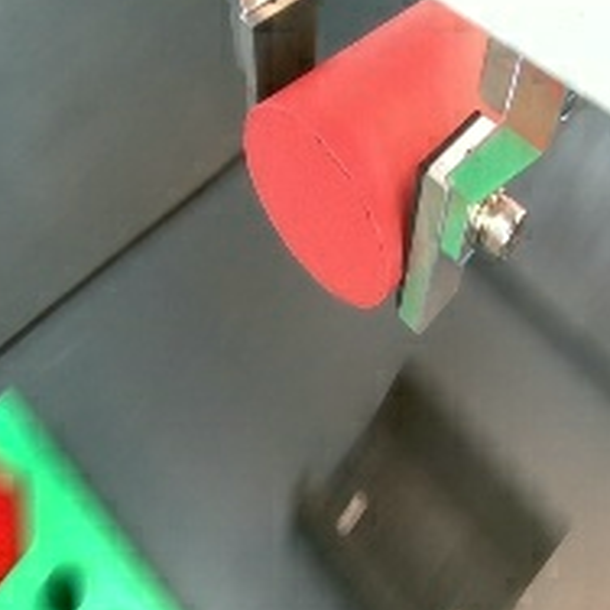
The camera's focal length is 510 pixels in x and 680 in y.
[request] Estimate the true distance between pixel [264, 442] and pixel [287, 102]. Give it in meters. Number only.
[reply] 0.237
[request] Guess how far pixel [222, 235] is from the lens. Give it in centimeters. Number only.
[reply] 41.2
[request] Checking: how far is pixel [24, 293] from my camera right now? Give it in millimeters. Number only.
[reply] 359
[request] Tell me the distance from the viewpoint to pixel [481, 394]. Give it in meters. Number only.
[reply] 0.363
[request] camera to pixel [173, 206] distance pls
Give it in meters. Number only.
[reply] 0.415
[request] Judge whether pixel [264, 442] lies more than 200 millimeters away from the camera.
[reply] yes
